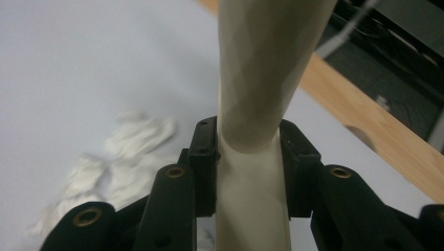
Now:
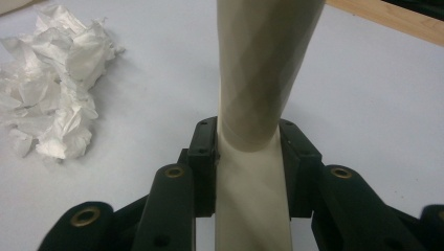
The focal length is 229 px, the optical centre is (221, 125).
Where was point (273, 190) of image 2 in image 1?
moved
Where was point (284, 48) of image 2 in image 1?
on the gripper
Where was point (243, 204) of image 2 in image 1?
moved
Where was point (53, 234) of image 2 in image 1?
on the gripper
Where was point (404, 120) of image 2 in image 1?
out of view
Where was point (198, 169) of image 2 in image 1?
on the gripper
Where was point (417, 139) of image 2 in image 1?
out of view
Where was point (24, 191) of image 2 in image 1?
out of view
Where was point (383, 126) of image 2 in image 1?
out of view
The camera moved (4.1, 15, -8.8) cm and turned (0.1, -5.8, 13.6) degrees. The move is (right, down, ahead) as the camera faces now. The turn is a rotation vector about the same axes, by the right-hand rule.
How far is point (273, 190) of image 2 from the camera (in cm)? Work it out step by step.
Same point in image 1: it moved, so can't triangulate
Depth by eye: about 8.0 cm
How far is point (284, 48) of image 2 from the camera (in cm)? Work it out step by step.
Same point in image 1: it moves with the camera, so can't triangulate
Depth by eye: about 5.0 cm
